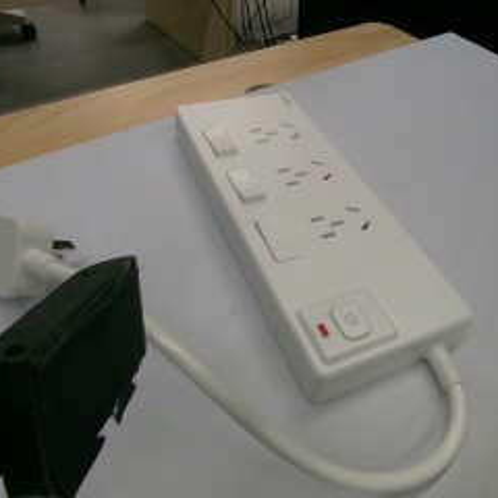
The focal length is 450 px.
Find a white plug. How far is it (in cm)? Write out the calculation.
Position in the image: (19, 266)
Edge pixels: (18, 295), (33, 222)
Size in pixels = sqrt((33 - 18)^2 + (295 - 222)^2) = 75 px
Actual size: about 3.3 cm
Depth = focal length * actual size / size in pixels = 450 * 3.3 / 75 = 19.8 cm
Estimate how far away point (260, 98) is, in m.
0.324
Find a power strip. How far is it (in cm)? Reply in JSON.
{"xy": [357, 301], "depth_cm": 20.8}
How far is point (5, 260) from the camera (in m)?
0.198
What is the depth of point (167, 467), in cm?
17.5
